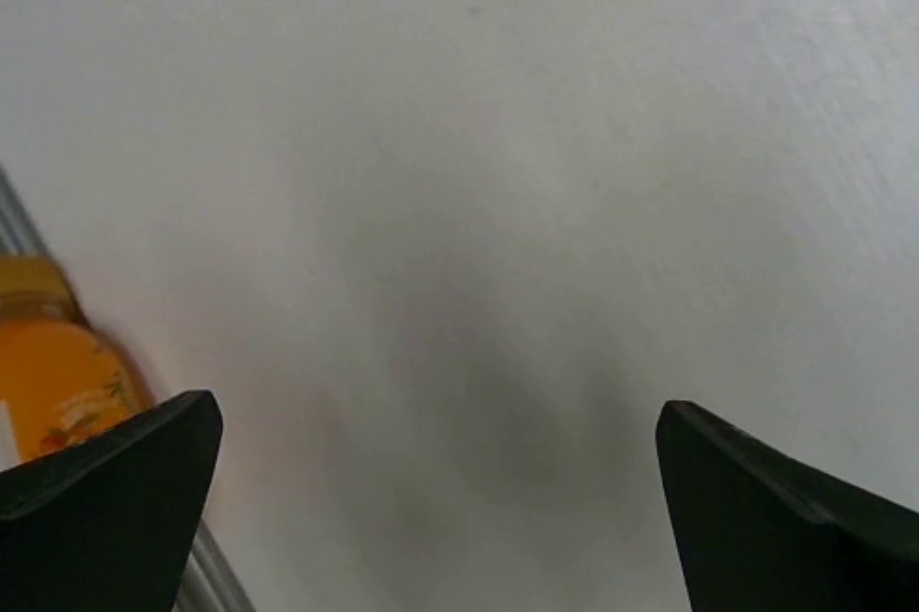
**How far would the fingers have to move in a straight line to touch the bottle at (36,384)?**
Around 161 millimeters to the bottle at (36,384).

